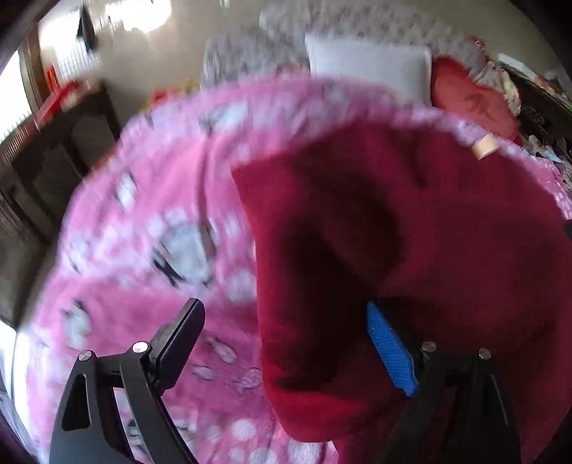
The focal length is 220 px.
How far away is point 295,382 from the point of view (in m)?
0.09

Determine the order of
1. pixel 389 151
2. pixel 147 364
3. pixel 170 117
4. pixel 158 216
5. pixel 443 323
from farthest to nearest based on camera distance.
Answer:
1. pixel 170 117
2. pixel 158 216
3. pixel 389 151
4. pixel 443 323
5. pixel 147 364

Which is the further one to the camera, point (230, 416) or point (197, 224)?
point (197, 224)

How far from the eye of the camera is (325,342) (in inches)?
3.55

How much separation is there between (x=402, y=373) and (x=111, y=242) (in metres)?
0.23

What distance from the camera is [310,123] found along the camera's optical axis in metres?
0.17

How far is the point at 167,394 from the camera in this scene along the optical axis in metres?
0.09

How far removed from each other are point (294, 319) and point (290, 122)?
0.15 meters

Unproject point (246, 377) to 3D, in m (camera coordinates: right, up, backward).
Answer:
(-0.022, -0.079, -0.107)

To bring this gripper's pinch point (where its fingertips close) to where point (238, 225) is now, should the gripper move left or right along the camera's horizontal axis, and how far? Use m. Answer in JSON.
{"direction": "left", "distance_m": 0.028}

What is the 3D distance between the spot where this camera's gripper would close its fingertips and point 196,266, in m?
0.06

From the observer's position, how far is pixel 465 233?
3.97 inches

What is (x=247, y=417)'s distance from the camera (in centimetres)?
9.4

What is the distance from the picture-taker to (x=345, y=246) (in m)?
0.10

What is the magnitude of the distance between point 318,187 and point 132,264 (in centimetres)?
14.4

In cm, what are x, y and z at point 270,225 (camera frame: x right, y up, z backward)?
(-0.6, 0.6, -9.5)

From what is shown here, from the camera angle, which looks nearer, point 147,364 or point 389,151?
point 147,364

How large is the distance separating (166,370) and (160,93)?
1257 mm

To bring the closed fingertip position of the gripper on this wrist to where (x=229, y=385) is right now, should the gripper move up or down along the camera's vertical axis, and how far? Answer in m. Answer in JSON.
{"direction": "down", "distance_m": 0.049}

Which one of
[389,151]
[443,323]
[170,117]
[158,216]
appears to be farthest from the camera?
[170,117]

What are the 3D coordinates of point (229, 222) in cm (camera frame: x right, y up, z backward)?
(-3.4, 1.1, -13.4)

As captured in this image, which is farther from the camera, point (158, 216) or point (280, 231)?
point (158, 216)

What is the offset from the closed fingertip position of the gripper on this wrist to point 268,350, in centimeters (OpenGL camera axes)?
(-0.7, -1.4, 4.2)

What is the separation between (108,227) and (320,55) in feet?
2.22

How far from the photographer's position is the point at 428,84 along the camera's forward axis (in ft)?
1.46

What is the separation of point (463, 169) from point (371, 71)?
51.7 cm

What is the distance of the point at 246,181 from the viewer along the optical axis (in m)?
0.11
